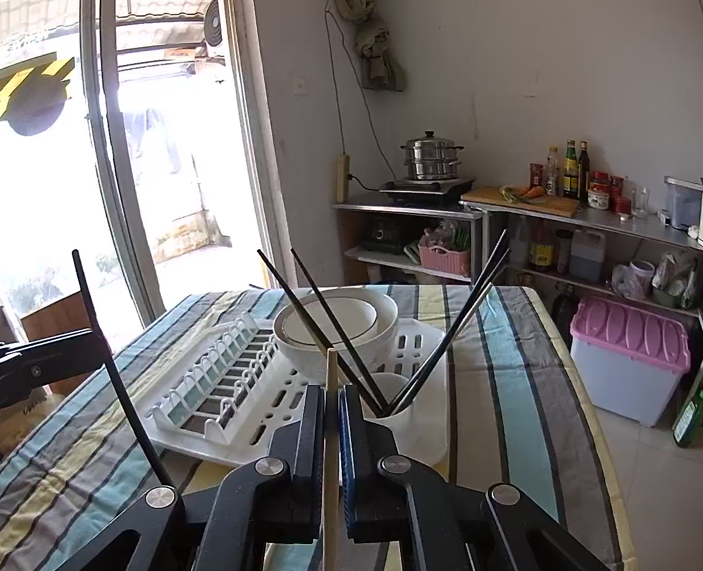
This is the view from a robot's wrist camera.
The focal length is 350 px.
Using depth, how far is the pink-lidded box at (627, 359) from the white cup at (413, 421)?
1.140m

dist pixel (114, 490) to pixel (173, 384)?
0.187m

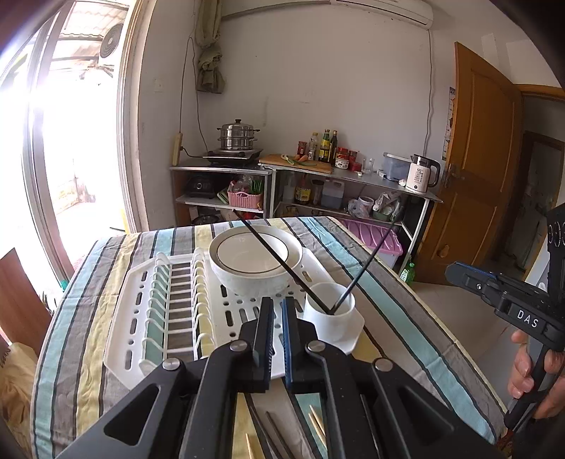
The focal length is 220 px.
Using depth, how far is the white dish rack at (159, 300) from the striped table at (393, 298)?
0.438m

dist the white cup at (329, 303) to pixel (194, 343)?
0.202m

